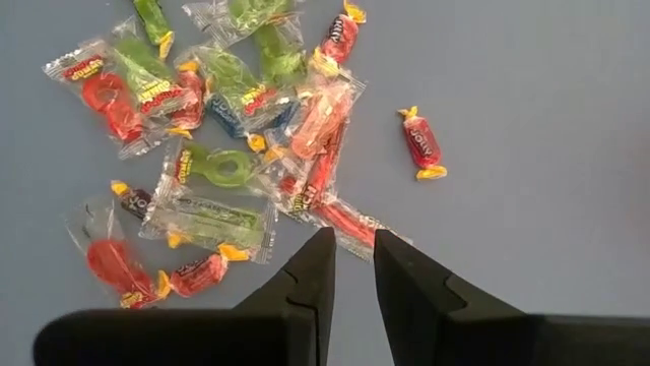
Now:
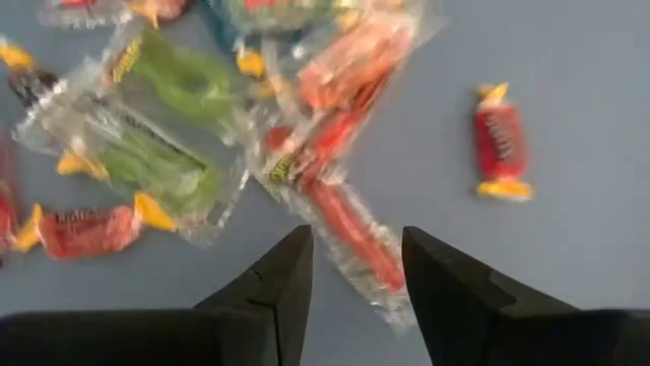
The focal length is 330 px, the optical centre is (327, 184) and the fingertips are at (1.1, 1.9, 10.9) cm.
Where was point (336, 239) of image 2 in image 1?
[342, 233]
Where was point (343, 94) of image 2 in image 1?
[321, 145]
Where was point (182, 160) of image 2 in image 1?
[237, 216]
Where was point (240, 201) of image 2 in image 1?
[278, 229]
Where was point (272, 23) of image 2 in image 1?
[265, 116]
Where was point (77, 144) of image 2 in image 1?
[176, 228]
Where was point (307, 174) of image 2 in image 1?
[314, 201]
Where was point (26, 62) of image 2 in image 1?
[127, 188]
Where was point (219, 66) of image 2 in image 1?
[240, 152]
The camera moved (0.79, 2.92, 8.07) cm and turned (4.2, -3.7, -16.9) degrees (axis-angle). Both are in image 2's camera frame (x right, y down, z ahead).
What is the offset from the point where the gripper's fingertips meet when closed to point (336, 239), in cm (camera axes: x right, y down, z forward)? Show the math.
Match in image 1: (342, 233)
Lens distortion: small
Corrected for the turn = (342, 233) rotated by (-4.2, 3.7, 16.9) degrees = (345, 263)
Parallax in y = 263 − 239 = 24 px
Pixels from centre = 263 − 184 = 79 px
Depth = (focal length × move down − pixels from centre × move ahead) ÷ parallax = (330 × 2.92 − 79 × 8.07) ÷ 24 = (963.6 − 637.53) ÷ 24 = 326.07 ÷ 24 = 13.6 cm
Right of the camera = (x − centre x) × depth ÷ focal length = (336 − 327) × 13.6 ÷ 330 = 0.4 cm
Down from the camera = (y − centre y) × depth ÷ focal length = (239 − 184) × 13.6 ÷ 330 = 2.3 cm
Offset = (right, down, depth) − fingertips = (0.4, 2.3, 13.6) − (1.1, 1.9, 10.9) = (-0.7, 0.4, 2.7) cm
Would the fingertips close on that exact spot? no
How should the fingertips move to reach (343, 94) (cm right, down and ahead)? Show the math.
Match in image 1: (321, 145)
Lens distortion: small
Corrected for the turn = (321, 145) rotated by (-4.2, 3.7, 16.9) degrees = (350, 172)
Parallax in y = 172 − 94 = 78 px
Pixels from centre = 172 − 184 = -12 px
Depth = (focal length × move down − pixels from centre × move ahead) ÷ parallax = (330 × 2.92 − (-12) × 8.07) ÷ 78 = (963.6 − (-96.84)) ÷ 78 = 1060.44 ÷ 78 = 13.6 cm
Right of the camera = (x − centre x) × depth ÷ focal length = (343 − 327) × 13.6 ÷ 330 = 0.7 cm
Down from the camera = (y − centre y) × depth ÷ focal length = (94 − 184) × 13.6 ÷ 330 = -3.7 cm
Offset = (right, down, depth) − fingertips = (0.7, -3.7, 13.6) − (1.1, 1.9, 10.9) = (-0.4, -5.6, 2.7) cm
Would the fingertips close on that exact spot? no
